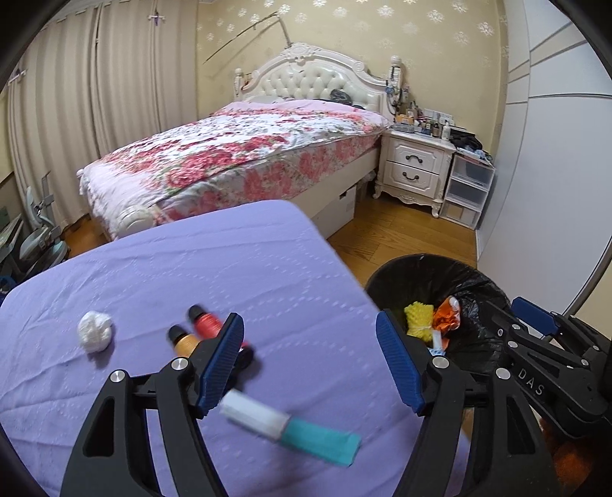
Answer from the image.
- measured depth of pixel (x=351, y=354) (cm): 17.0
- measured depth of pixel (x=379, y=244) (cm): 133.2
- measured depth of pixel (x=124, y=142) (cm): 176.3
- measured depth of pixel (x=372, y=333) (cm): 18.4
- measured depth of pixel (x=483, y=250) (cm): 112.1
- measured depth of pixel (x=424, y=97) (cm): 143.3
